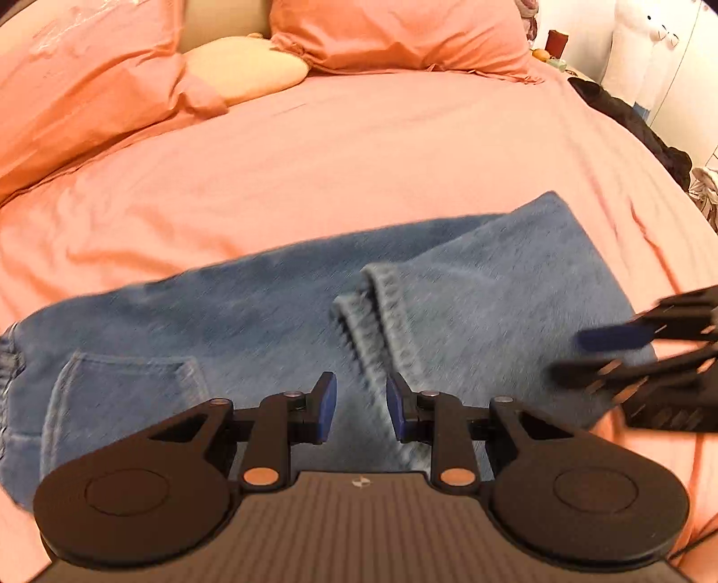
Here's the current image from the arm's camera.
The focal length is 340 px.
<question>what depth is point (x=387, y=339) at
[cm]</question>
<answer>22.2</answer>
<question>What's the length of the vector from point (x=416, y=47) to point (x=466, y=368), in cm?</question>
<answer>61.2</answer>
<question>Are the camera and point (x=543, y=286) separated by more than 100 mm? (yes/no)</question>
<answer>yes</answer>
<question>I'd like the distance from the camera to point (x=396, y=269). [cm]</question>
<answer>23.7</answer>
